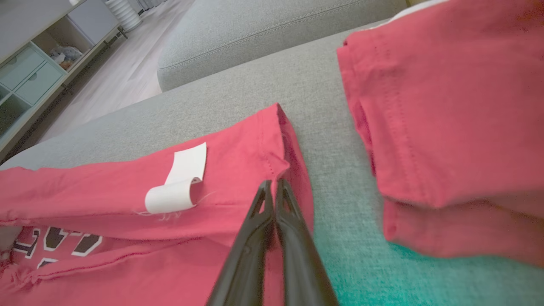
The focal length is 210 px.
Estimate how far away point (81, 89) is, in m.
1.870
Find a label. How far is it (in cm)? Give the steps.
Pixel: (178, 187)
Endpoints: (161, 213), (206, 147)
Size in the image = sqrt((206 - 161)**2 + (213 - 147)**2) = 80 px
Actual size ~ 4.9 cm
Distance from the camera = focal length * actual size / size in the image = 210 * 4.9 / 80 = 12.9 cm
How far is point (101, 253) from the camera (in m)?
0.135
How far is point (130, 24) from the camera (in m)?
2.504
